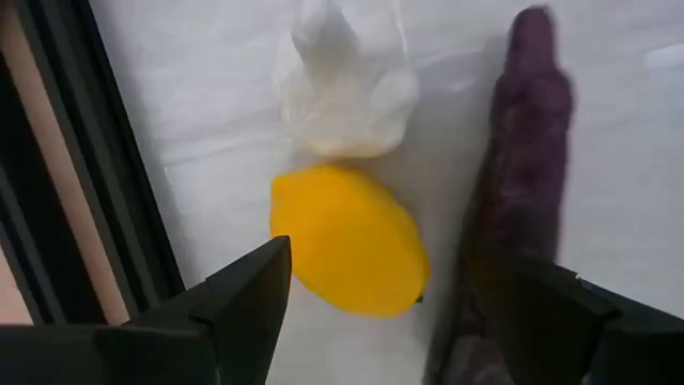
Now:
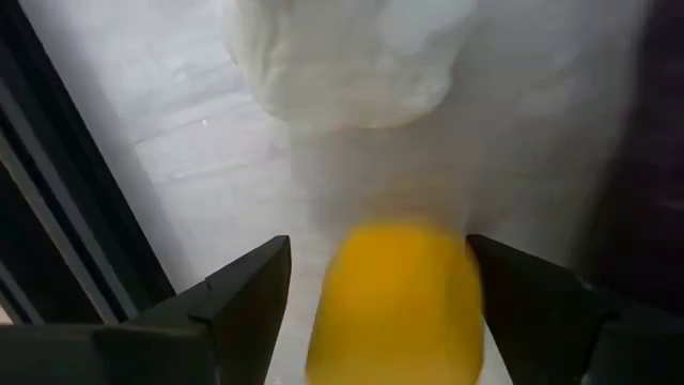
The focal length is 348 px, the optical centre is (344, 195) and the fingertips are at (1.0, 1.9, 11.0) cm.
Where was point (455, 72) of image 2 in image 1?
[409, 127]
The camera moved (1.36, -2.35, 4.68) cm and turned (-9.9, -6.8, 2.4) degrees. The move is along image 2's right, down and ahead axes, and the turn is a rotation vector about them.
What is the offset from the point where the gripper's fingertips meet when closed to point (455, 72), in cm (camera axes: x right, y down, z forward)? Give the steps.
Match in image 1: (409, 127)
Lens distortion: small
Corrected for the turn = (409, 127) rotated by (9.9, 6.8, -2.4) degrees = (453, 55)
Shift in y = 55 − 72 = -17 px
Pixels from centre = 55 − 195 = -140 px
Depth = (focal length × move down − pixels from centre × move ahead) / shift = (348 × (-2.35) − (-140) × 4.68) / (-17) = (-817.8 − (-655.2)) / (-17) = -162.6 / (-17) = 9.6 cm
Right of the camera = (x − centre x) × depth / focal length = (455 − 344) × 9.6 / 348 = 3.1 cm
Down from the camera = (y − centre y) × depth / focal length = (72 − 195) × 9.6 / 348 = -3.4 cm
Offset = (right, down, depth) − fingertips = (3.1, -3.4, 9.6) − (1.0, 1.9, 11.0) = (2.1, -5.3, -1.4) cm
Is that point where the fingertips would close? no
